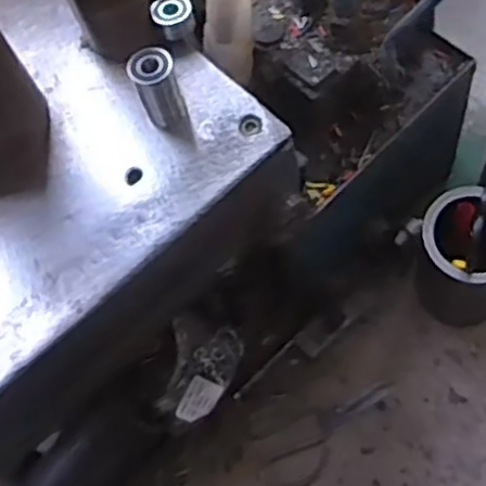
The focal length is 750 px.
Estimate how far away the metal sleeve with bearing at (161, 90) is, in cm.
60.3
